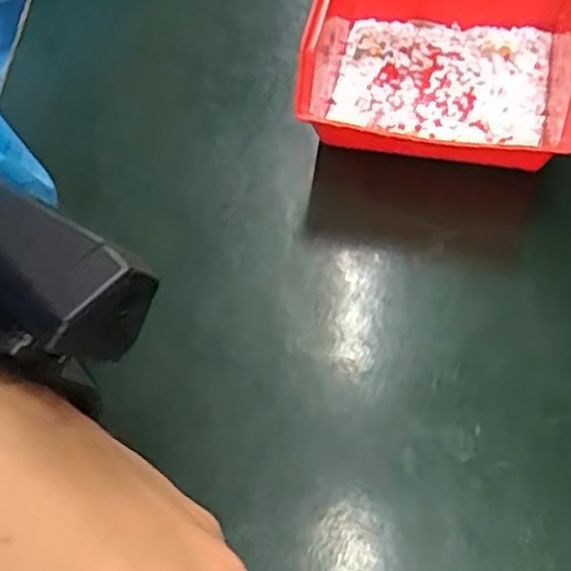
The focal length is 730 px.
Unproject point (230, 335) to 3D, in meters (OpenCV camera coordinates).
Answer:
(-0.023, 0.022, 0.313)

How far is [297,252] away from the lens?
13.29 inches

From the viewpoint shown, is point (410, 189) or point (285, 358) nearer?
point (285, 358)

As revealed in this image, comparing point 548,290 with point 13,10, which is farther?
point 13,10

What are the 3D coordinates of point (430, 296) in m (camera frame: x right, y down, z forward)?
(0.065, 0.006, 0.327)

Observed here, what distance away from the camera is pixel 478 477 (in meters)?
0.271

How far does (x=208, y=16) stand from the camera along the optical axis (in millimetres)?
439

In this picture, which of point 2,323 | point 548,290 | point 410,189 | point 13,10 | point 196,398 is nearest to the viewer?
point 2,323

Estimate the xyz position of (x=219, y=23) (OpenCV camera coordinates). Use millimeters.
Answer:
(-37, -147, 430)

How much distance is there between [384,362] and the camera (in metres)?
0.305

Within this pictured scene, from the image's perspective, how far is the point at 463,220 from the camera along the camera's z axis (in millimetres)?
352

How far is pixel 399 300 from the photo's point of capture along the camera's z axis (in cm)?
32.5

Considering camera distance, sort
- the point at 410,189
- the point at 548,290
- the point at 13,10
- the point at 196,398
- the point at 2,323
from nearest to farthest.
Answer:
the point at 2,323 → the point at 196,398 → the point at 548,290 → the point at 410,189 → the point at 13,10

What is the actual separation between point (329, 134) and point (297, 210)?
0.129ft

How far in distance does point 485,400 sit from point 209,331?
119mm

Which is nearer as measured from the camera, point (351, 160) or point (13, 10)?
point (351, 160)

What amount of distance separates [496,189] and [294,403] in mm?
152

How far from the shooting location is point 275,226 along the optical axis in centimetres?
34.5

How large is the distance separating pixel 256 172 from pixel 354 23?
0.377 feet

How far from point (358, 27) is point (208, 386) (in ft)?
0.756

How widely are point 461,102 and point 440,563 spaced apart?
9.09 inches

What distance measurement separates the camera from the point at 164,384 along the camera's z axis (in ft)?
0.978

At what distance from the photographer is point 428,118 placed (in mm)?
378
